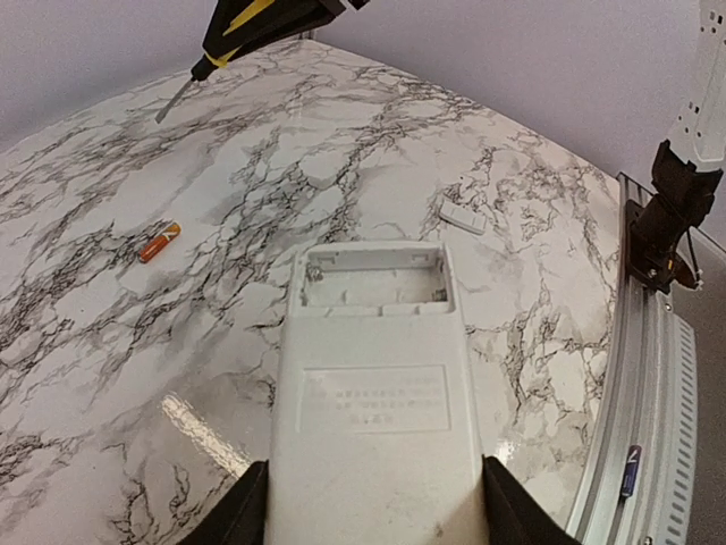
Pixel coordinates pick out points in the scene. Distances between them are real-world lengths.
distance from point [307, 38] to point [146, 273]?
Just about 731 millimeters.
How far apart are point [470, 141] and point [695, 286] in real space, point to point?
Just about 388 millimeters.
depth of point [354, 73]
Somewhere near 605 millimeters.
